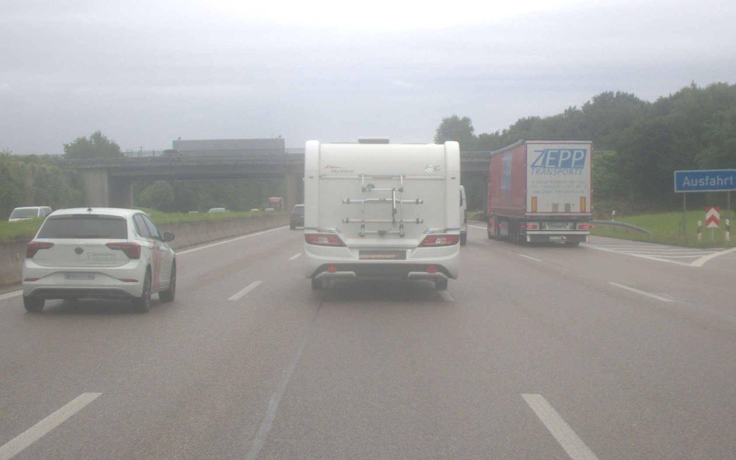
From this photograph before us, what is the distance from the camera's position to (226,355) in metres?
15.2

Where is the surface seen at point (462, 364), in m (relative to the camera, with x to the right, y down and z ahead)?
(0.91, 1.29, 14.44)

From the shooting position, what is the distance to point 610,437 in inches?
393

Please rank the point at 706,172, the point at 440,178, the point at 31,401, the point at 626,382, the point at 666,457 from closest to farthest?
1. the point at 666,457
2. the point at 31,401
3. the point at 626,382
4. the point at 440,178
5. the point at 706,172

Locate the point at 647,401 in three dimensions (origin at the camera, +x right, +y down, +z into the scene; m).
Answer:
(2.22, 1.35, 11.87)

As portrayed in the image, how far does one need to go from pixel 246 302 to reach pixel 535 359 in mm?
9235

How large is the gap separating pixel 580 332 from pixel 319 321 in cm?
357

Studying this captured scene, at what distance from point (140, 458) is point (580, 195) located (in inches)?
1831

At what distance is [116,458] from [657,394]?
4992 mm

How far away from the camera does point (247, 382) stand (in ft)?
42.2

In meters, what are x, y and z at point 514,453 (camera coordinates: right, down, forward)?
(0.91, 1.39, 9.33)

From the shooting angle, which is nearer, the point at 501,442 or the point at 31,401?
the point at 501,442

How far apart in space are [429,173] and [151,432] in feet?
41.3

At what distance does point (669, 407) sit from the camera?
1141 cm

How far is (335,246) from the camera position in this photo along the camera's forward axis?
22.0 metres

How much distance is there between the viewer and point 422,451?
370 inches

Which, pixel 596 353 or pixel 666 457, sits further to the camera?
pixel 596 353

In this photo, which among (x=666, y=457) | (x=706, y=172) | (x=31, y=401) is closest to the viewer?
(x=666, y=457)

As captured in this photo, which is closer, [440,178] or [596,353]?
[596,353]

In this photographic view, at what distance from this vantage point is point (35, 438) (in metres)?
9.75

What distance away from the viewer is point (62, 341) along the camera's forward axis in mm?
16583

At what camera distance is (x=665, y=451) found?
9440mm

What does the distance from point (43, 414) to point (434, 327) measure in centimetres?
885
